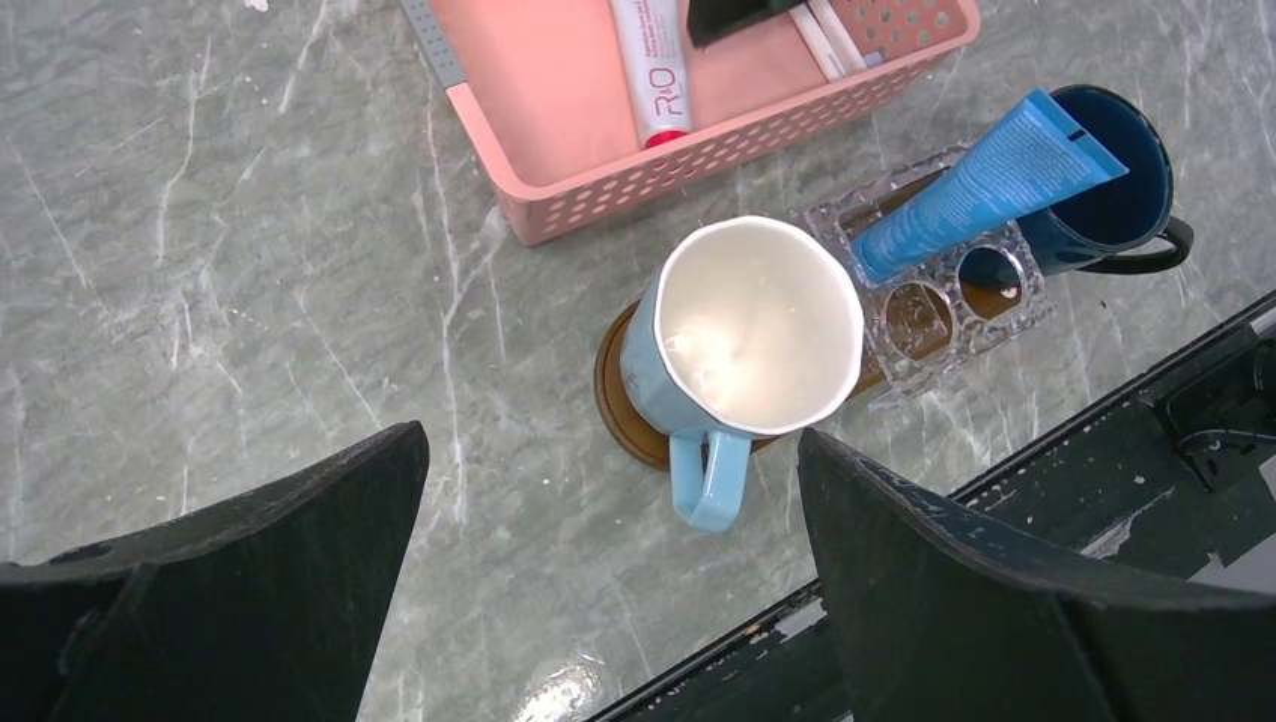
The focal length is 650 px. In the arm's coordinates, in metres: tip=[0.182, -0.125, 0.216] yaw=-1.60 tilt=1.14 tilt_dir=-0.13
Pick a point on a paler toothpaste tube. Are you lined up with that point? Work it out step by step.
Paler toothpaste tube: pixel (649, 29)
Going straight down, the gripper lands at: (538, 487)
Offset right in the image ≈ 0.050 m
Offset up in the image ≈ 0.270 m
Image right, in the arm's axes = (cos(yaw), sin(yaw)) = (cos(-1.60), sin(-1.60)) = (-0.029, -1.000)
Image up, in the arm's axes = (-sin(yaw), cos(yaw)) = (1.000, -0.029)
Move = offset right × image right + offset up × image up = 0.050 × (-0.029, -1.000) + 0.270 × (1.000, -0.029) = (0.269, -0.058) m
Target = tip + move = (0.182, -0.125) + (0.269, -0.058) = (0.451, -0.183) m
Distance to move = √(0.269² + (-0.058)²) = 0.275 m
Lined up (within 0.02 m)? 0.275 ≥ 0.02, so no
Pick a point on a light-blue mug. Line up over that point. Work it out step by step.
Light-blue mug: pixel (742, 346)
Going straight down, the gripper lands at: (538, 487)
Offset right in the image ≈ 0.095 m
Offset up in the image ≈ 0.070 m
Image right, in the arm's axes = (cos(yaw), sin(yaw)) = (cos(-1.60), sin(-1.60)) = (-0.029, -1.000)
Image up, in the arm's axes = (-sin(yaw), cos(yaw)) = (1.000, -0.029)
Move = offset right × image right + offset up × image up = 0.095 × (-0.029, -1.000) + 0.070 × (1.000, -0.029) = (0.067, -0.097) m
Target = tip + move = (0.182, -0.125) + (0.067, -0.097) = (0.249, -0.222) m
Distance to move = √(0.067² + (-0.097)²) = 0.118 m
Lined up to begin with (within 0.02 m)? 0.118 ≥ 0.02, so no
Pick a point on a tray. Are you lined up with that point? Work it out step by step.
Tray: pixel (519, 56)
Going straight down, the gripper lands at: (538, 487)
Offset right in the image ≈ -0.024 m
Offset up in the image ≈ 0.254 m
Image right, in the arm's axes = (cos(yaw), sin(yaw)) = (cos(-1.60), sin(-1.60)) = (-0.029, -1.000)
Image up, in the arm's axes = (-sin(yaw), cos(yaw)) = (1.000, -0.029)
Move = offset right × image right + offset up × image up = -0.024 × (-0.029, -1.000) + 0.254 × (1.000, -0.029) = (0.255, 0.017) m
Target = tip + move = (0.182, -0.125) + (0.255, 0.017) = (0.437, -0.108) m
Distance to move = √(0.255² + 0.017²) = 0.256 m
Lined up (within 0.02 m)? 0.256 ≥ 0.02, so no
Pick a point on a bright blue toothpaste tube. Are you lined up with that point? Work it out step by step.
Bright blue toothpaste tube: pixel (1039, 161)
Going straight down, the gripper lands at: (538, 487)
Offset right in the image ≈ 0.175 m
Offset up in the image ≈ 0.121 m
Image right, in the arm's axes = (cos(yaw), sin(yaw)) = (cos(-1.60), sin(-1.60)) = (-0.029, -1.000)
Image up, in the arm's axes = (-sin(yaw), cos(yaw)) = (1.000, -0.029)
Move = offset right × image right + offset up × image up = 0.175 × (-0.029, -1.000) + 0.121 × (1.000, -0.029) = (0.116, -0.179) m
Target = tip + move = (0.182, -0.125) + (0.116, -0.179) = (0.298, -0.304) m
Distance to move = √(0.116² + (-0.179)²) = 0.213 m
Lined up (within 0.02 m)? 0.213 ≥ 0.02, so no
